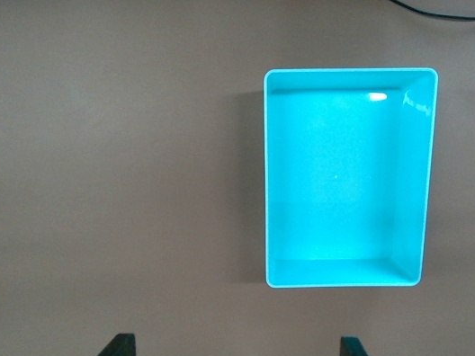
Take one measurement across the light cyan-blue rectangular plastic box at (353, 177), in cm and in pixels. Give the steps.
Real size: about 25.9 cm
Edge pixels: (265, 178), (429, 177)
Size in pixels = sqrt((429 - 265)^2 + (178 - 177)^2) = 164 px
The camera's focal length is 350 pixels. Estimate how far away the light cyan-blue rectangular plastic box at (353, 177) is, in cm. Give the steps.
Depth = focal length * real size / size in pixels = 350 * 25.9 / 164 = 55.3 cm
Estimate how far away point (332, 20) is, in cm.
55.4
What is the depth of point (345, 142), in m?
0.594
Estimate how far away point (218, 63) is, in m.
0.569
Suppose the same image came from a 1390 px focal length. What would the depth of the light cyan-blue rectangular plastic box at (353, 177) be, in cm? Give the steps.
Depth = focal length * real size / size in pixels = 1390 * 25.9 / 164 = 219.5 cm
